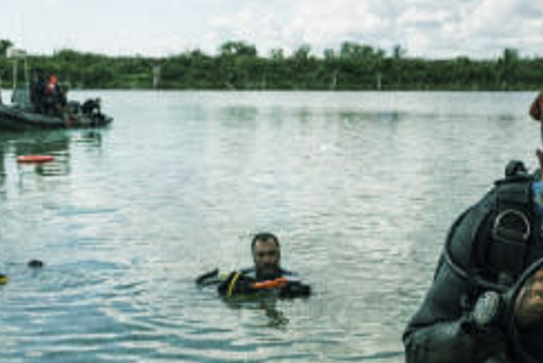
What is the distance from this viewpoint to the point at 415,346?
2.29m

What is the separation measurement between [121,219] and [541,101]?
1151 cm

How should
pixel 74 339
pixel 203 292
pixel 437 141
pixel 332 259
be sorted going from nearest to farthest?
pixel 74 339 < pixel 203 292 < pixel 332 259 < pixel 437 141

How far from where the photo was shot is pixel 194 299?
8.71 m

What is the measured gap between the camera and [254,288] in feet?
28.2

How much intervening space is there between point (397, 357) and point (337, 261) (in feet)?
11.9

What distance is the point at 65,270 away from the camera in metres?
10.00

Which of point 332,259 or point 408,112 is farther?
point 408,112

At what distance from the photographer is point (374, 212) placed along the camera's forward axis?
14.0 metres

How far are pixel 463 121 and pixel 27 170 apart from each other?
25.0 metres

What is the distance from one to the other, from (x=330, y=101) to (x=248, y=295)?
59084mm

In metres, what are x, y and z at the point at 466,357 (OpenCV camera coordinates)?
(0.50, 0.45, 2.17)

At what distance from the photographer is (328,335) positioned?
7.54 meters

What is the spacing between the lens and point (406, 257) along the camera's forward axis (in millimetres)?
10808

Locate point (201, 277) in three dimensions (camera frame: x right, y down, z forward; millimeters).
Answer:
(-754, 1032, 9136)

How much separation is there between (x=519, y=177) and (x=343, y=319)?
18.7 ft

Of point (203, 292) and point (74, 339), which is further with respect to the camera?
point (203, 292)

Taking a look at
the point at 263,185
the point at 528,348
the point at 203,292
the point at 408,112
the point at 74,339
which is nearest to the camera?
the point at 528,348

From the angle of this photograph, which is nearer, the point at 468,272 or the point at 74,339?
the point at 468,272

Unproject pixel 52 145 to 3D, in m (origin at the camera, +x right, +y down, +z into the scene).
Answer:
(-6.61, -1.05, 25.85)

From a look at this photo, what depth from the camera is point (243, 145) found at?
26.1 meters

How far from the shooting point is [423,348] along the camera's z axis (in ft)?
7.39

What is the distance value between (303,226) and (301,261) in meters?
2.40
